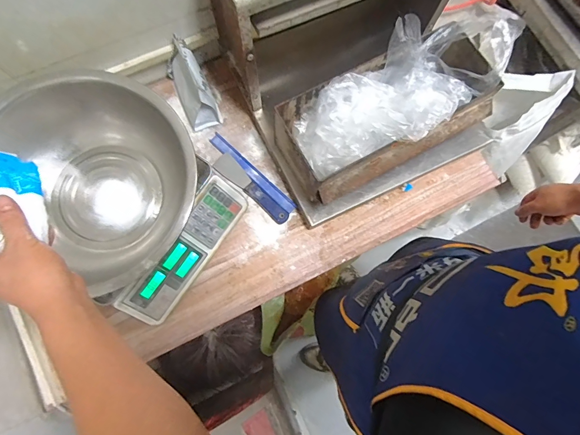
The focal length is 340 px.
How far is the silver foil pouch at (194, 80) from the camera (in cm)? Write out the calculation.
Edge pixels: (173, 35), (213, 126)
Real size across the line of sight ≈ 23.2 cm
Apparent size = √((213 − 173)² + (126 − 35)²) = 99 px
Distance = focal length × real size / apparent size = 340 × 23.2 / 99 = 79.7 cm
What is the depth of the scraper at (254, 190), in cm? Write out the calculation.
Edge pixels: (218, 157), (284, 223)
Real size across the line of sight ≈ 21.3 cm
Apparent size = √((284 − 218)² + (223 − 157)²) = 93 px
Distance = focal length × real size / apparent size = 340 × 21.3 / 93 = 77.9 cm
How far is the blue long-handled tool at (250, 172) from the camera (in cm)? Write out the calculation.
Edge pixels: (213, 137), (293, 210)
Real size across the line of sight ≈ 25.3 cm
Apparent size = √((293 − 213)² + (210 − 137)²) = 108 px
Distance = focal length × real size / apparent size = 340 × 25.3 / 108 = 79.6 cm
